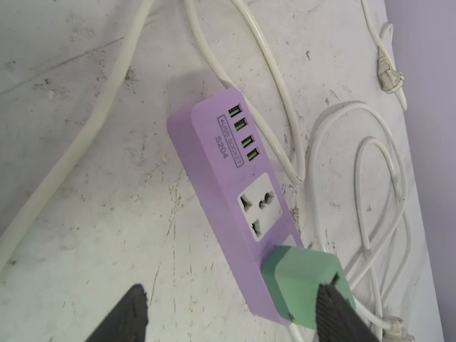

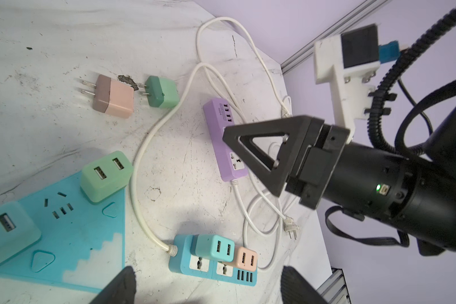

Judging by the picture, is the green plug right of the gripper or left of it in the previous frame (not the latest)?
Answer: right
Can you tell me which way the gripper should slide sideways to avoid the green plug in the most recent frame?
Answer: right
